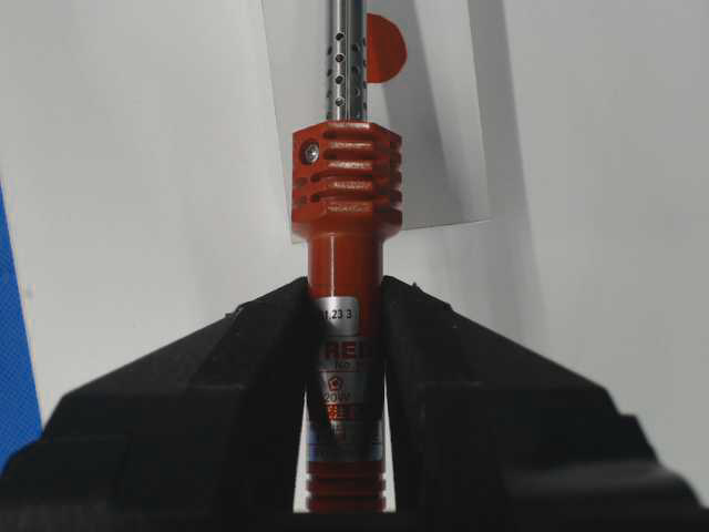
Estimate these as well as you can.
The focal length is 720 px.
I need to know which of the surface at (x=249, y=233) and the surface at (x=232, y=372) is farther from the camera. surface at (x=249, y=233)
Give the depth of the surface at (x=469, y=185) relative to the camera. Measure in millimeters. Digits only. 195
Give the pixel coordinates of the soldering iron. (x=345, y=188)
